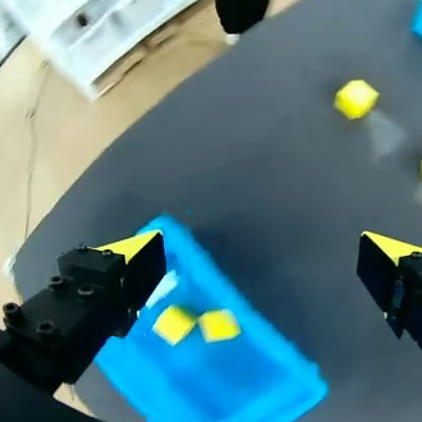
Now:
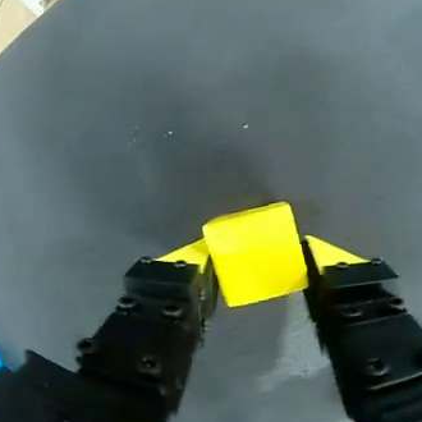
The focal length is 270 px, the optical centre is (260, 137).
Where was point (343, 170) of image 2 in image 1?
[367, 78]
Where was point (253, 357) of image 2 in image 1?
[362, 146]
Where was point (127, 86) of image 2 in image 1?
[289, 68]
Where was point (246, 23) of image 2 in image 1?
[321, 44]
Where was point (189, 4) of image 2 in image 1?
[299, 41]
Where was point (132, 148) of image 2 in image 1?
[298, 84]
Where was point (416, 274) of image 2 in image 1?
[409, 108]
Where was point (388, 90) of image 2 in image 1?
[373, 55]
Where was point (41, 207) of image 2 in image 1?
[260, 114]
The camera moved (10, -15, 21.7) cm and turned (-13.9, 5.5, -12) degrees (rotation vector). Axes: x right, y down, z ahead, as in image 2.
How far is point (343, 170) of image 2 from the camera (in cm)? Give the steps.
Same point in image 1: (367, 78)
Lens distortion: too large to triangulate
Depth by eye ≈ 11.8 cm
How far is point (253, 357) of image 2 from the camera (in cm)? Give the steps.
Same point in image 1: (362, 146)
Lens distortion: too large to triangulate
Depth by eye ≈ 9.9 cm
